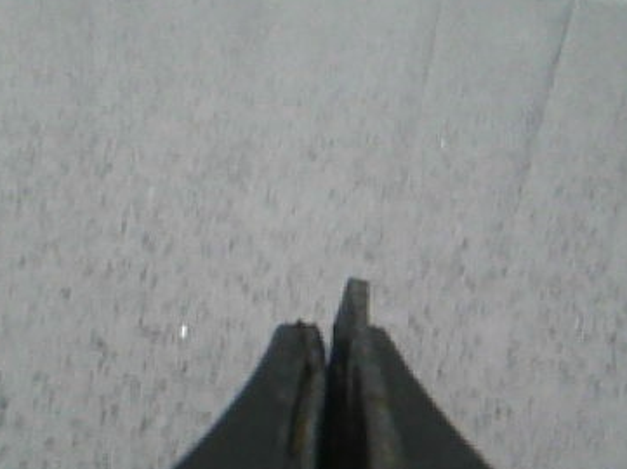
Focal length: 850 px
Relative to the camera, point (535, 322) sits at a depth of 278 mm.
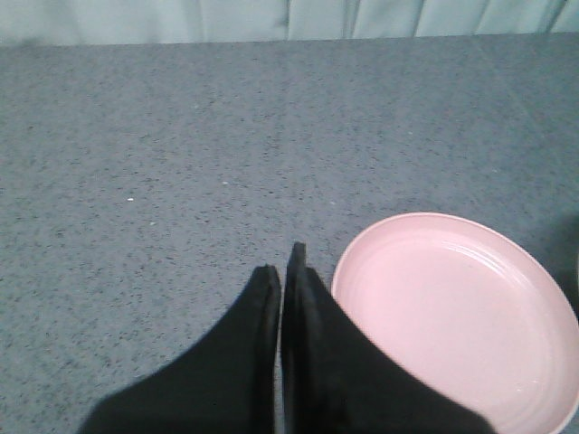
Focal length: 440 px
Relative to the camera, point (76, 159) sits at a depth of 469 mm.
